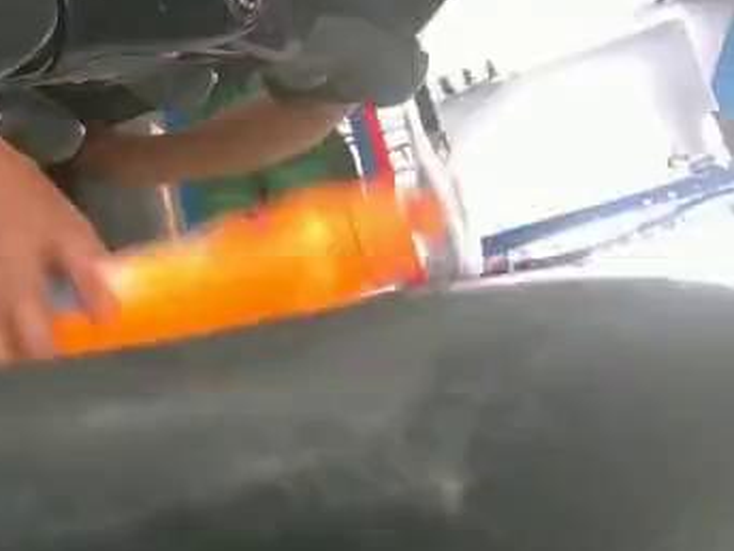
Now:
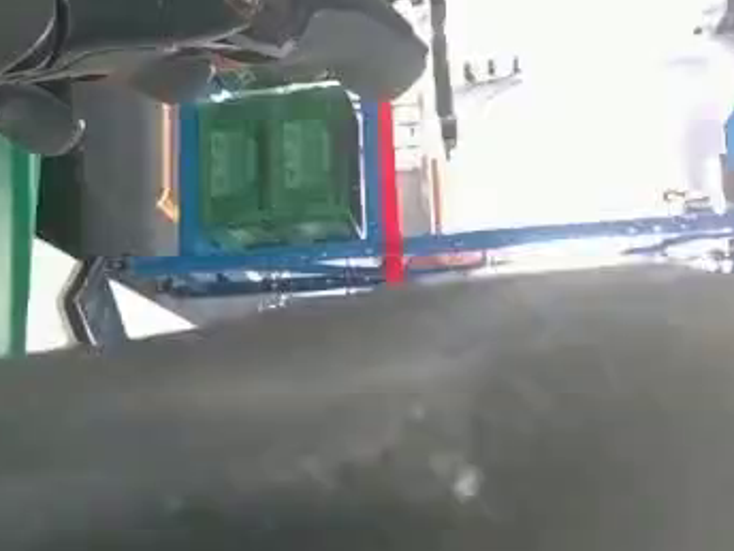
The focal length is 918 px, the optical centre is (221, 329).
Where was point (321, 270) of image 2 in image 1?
hidden
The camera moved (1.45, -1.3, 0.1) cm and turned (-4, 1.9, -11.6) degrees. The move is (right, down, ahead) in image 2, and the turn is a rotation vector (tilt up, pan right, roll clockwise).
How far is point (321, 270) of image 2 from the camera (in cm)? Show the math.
Same point in image 1: hidden, so can't triangulate
Depth by eye ≈ 205.1 cm
